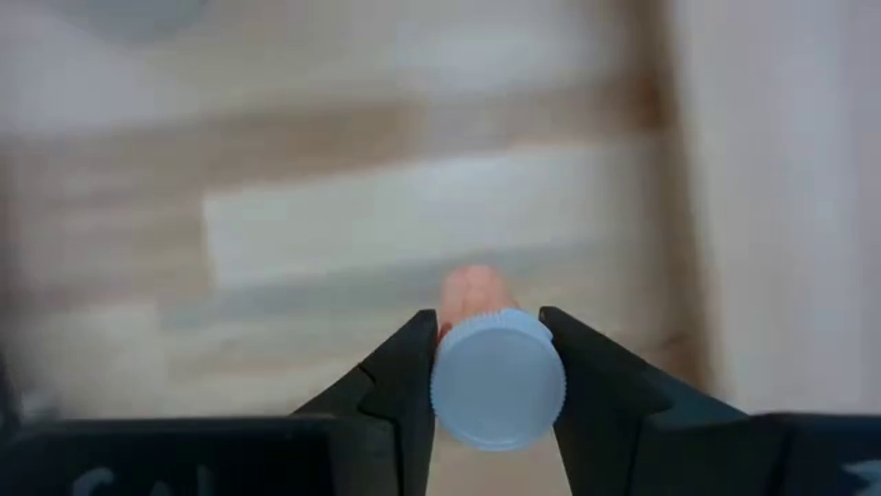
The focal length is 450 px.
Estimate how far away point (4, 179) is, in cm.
20.7
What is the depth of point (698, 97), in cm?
15.5
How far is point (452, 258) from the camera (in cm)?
20.5
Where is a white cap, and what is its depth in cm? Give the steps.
Location: (497, 374)
Edges: (498, 313), (498, 449)
Size in the image = 449 - 313 = 136 px
Actual size ~ 2.6 cm
Distance from the camera = focal length * actual size / size in the image = 450 * 2.6 / 136 = 8.6 cm
